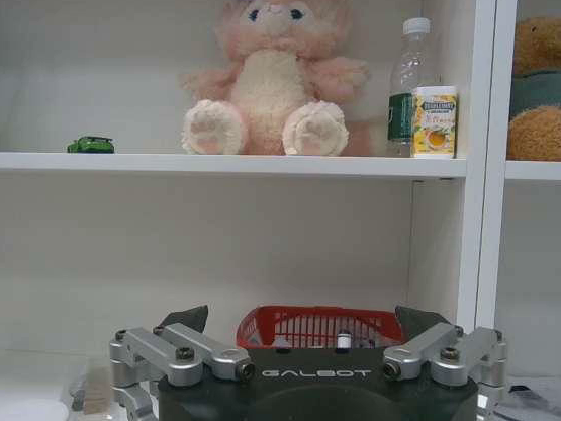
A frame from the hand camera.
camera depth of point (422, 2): 61.6 cm
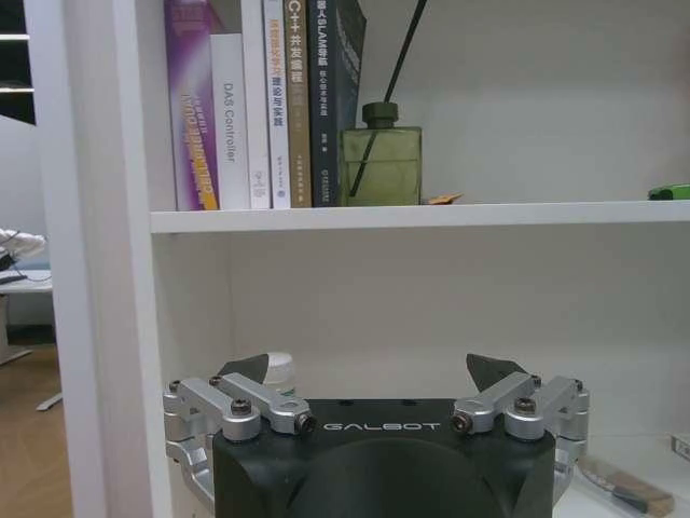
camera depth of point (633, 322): 62.1 cm
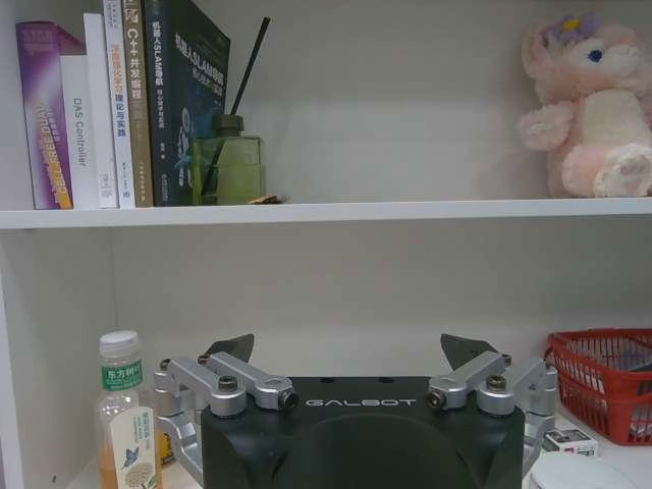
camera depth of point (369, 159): 65.3 cm
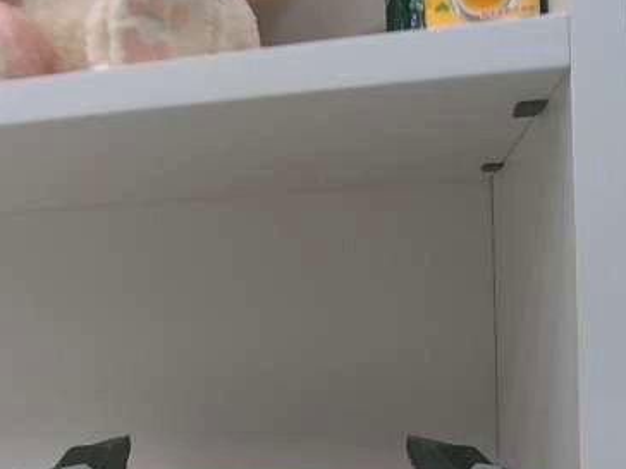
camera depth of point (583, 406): 22.7 cm
